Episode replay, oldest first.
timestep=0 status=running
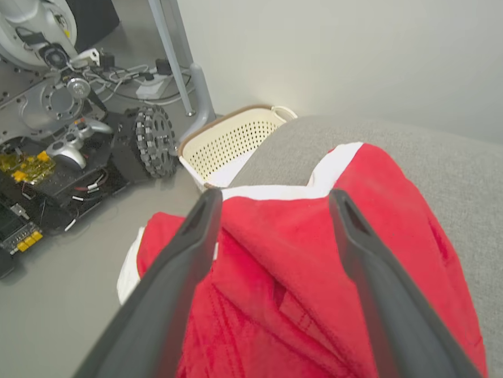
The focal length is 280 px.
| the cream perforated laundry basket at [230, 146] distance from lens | 75.3 centimeters |
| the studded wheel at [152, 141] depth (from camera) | 74.8 centimeters |
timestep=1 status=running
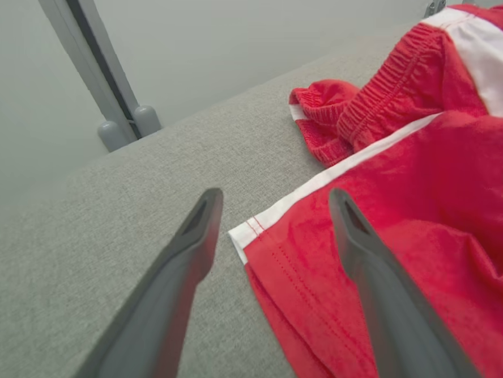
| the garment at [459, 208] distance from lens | 11.7 centimeters |
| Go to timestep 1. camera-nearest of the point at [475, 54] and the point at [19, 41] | The point at [475, 54] |
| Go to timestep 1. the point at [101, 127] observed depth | 52.0 centimeters |
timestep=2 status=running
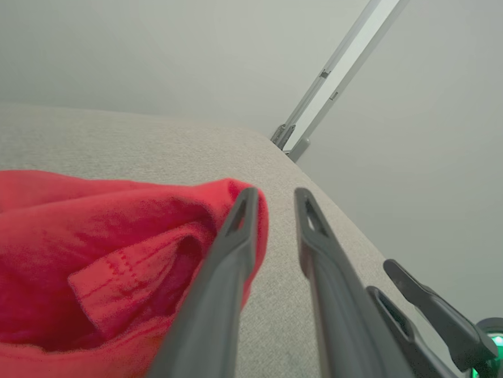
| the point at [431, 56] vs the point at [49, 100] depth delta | 20.0 centimeters |
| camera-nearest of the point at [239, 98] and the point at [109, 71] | The point at [109, 71] |
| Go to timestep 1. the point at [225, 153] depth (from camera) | 23.2 centimeters |
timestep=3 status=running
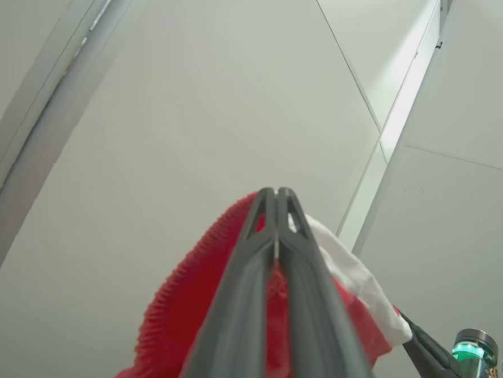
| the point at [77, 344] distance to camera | 47.3 centimeters |
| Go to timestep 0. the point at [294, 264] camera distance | 14.7 centimeters |
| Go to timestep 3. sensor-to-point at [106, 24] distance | 35.2 centimeters |
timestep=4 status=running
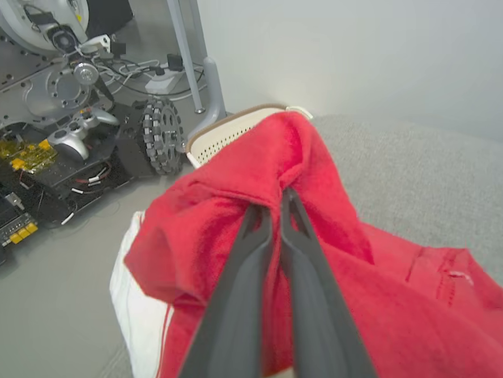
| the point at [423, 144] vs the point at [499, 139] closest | The point at [423, 144] |
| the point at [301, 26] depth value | 57.8 centimeters |
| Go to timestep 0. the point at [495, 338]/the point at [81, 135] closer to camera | The point at [495, 338] |
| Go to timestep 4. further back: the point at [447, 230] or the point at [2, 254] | The point at [2, 254] |
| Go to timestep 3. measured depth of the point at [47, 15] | 30.9 centimeters |
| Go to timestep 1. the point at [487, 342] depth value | 10.2 centimeters |
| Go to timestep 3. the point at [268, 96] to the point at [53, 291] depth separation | 16.0 centimeters |
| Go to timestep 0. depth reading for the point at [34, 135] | 77.7 centimeters |
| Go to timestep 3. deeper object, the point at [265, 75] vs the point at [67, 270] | The point at [265, 75] |
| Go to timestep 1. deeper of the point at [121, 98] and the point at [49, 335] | The point at [121, 98] |
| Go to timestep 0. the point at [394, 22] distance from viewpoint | 48.4 centimeters |
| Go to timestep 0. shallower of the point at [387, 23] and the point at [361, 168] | The point at [361, 168] |
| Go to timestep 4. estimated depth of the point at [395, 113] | 58.8 centimeters |
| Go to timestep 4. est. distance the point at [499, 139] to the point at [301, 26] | 47.7 centimeters |
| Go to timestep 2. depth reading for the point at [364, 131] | 104.5 centimeters |
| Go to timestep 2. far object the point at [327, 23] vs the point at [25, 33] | The point at [327, 23] |
